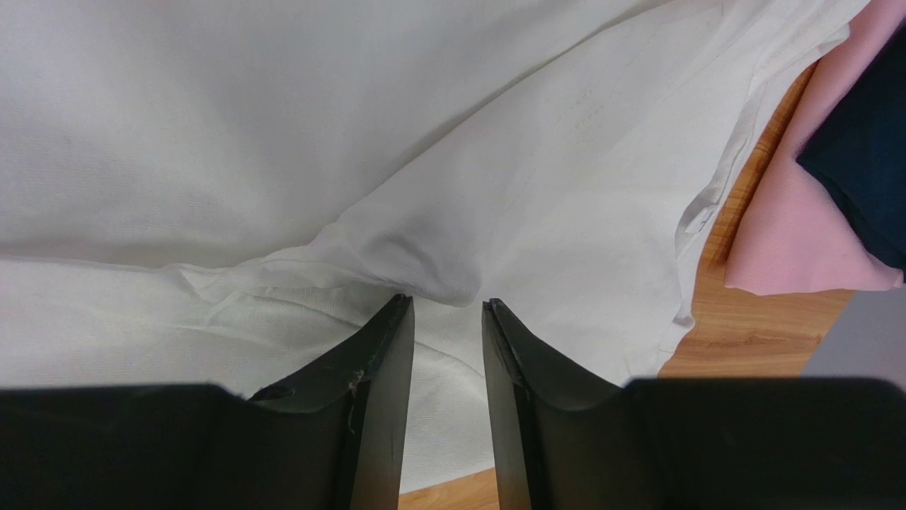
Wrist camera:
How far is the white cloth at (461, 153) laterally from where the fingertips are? The off-center distance of the white cloth from the gripper centerline is 0.5 centimetres to the right.
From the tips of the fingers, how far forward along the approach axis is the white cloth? The remaining forward travel before the fingers are even with the white cloth is 3.0 centimetres.
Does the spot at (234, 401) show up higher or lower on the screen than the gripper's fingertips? In the image, the spot at (234, 401) appears lower than the gripper's fingertips.
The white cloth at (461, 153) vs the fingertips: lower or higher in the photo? In the photo, the white cloth at (461, 153) appears higher than the fingertips.
